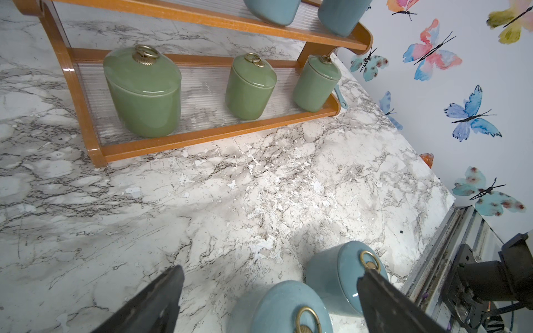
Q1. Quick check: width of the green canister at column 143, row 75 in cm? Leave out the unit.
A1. 7.5

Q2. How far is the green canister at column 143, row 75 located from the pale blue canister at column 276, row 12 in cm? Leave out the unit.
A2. 17.1

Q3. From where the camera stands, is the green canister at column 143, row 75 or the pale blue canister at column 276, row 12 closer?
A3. green canister

